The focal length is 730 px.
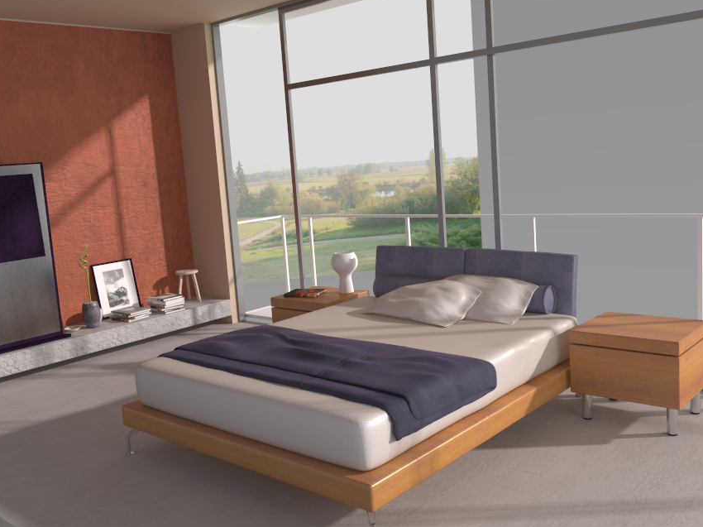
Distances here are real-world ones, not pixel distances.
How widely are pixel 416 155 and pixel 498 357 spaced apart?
21.6m

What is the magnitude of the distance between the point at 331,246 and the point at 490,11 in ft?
64.9

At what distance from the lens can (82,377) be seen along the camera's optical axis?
620 cm

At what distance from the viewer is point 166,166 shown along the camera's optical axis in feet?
25.8

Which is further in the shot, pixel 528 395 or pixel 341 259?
pixel 341 259

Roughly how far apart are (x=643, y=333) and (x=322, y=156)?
2099 cm

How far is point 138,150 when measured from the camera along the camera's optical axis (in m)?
7.58

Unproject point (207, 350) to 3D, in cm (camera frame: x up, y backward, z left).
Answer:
(-53, -445, 88)

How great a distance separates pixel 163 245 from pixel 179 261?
0.28 meters

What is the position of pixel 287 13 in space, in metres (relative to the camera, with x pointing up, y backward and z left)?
(2.51, -7.34, 0.65)

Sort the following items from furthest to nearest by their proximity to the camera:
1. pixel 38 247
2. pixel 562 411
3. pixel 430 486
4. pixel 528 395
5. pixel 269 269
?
pixel 269 269
pixel 38 247
pixel 562 411
pixel 528 395
pixel 430 486

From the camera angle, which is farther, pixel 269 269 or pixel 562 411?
pixel 269 269

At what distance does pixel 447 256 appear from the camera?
5.56m

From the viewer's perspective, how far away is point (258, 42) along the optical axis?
2387cm

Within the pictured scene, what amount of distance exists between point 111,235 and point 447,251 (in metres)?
3.66

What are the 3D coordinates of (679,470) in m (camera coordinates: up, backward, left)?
(-1.05, -3.80, -1.66)

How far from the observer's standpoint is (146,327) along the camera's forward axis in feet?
23.2

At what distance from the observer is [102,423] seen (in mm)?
5019

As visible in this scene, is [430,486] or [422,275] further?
[422,275]

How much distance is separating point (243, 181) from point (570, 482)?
70.6 feet

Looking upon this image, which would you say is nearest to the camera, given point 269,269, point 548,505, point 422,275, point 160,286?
point 548,505

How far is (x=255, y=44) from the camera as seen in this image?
78.3 feet

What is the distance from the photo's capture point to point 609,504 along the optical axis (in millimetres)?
3495
